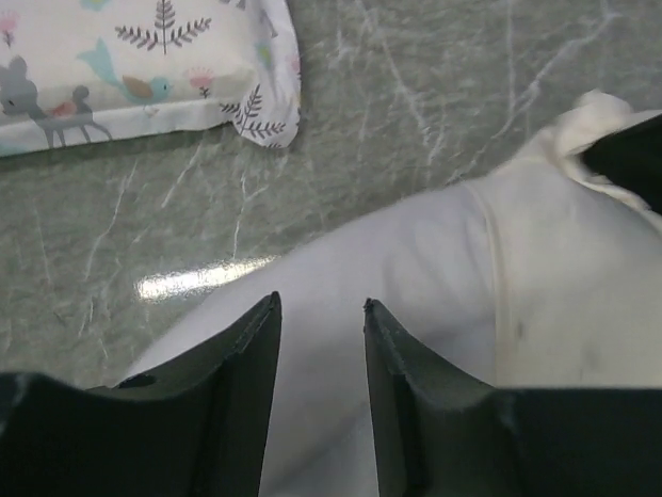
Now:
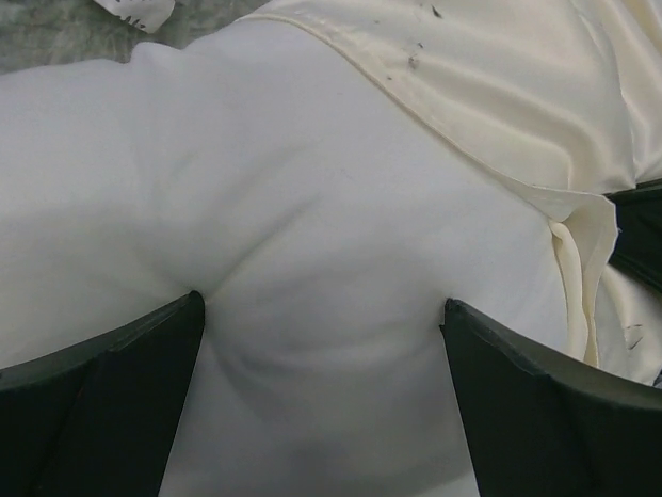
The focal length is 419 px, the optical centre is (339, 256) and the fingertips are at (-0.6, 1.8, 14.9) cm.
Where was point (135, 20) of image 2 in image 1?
[275, 144]
